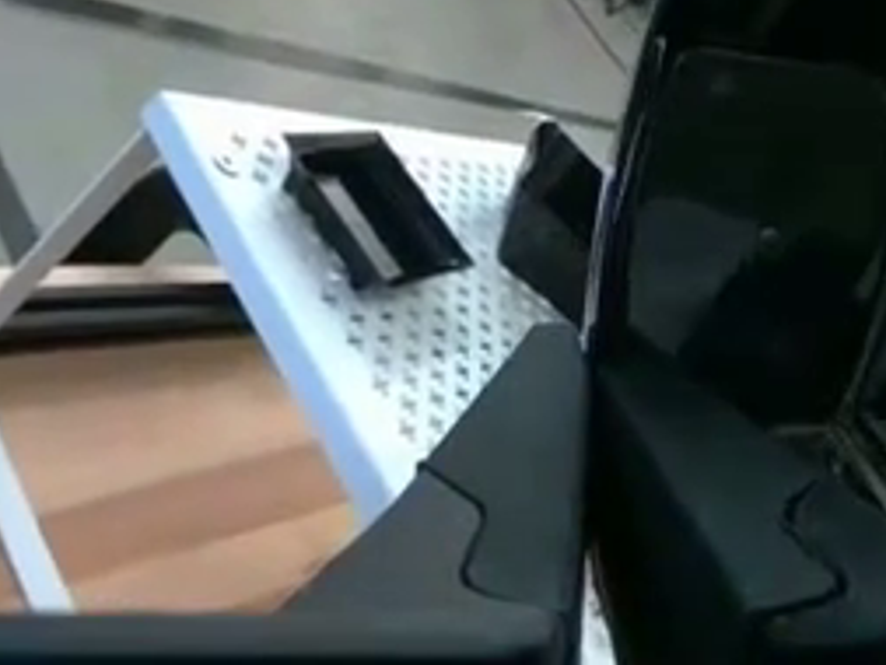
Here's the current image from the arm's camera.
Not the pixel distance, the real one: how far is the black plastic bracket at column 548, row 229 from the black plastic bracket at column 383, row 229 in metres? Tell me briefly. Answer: Around 0.090 meters, point to point.
